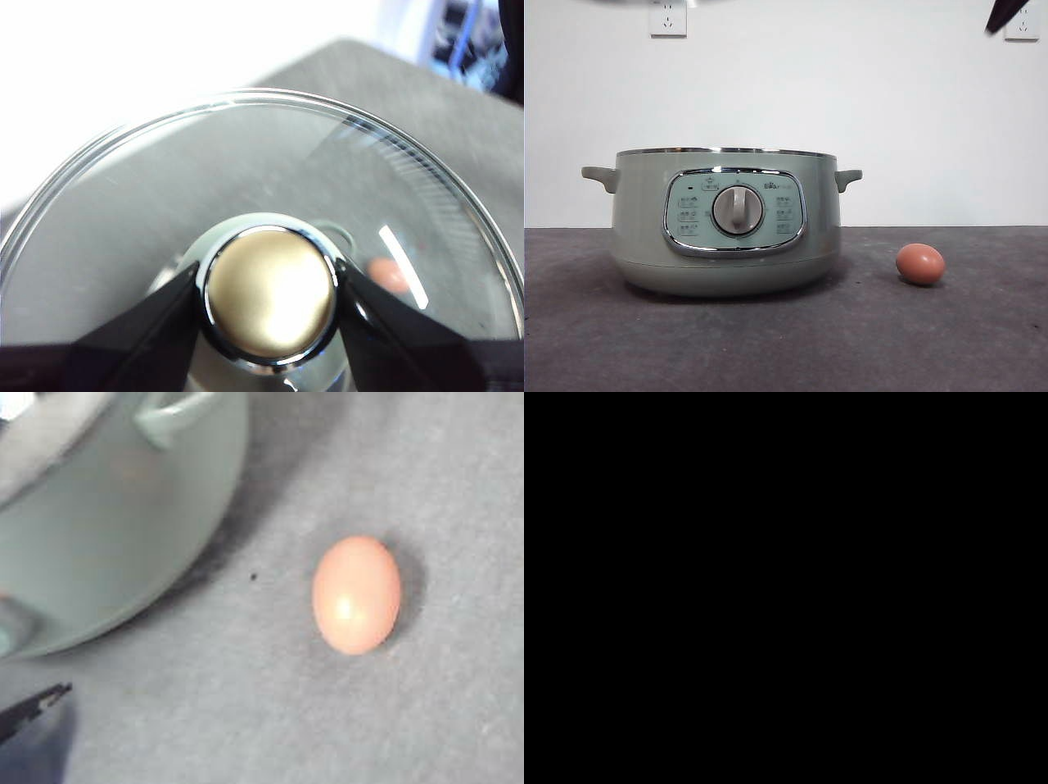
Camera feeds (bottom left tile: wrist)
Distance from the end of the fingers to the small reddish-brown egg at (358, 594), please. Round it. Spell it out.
twenty centimetres
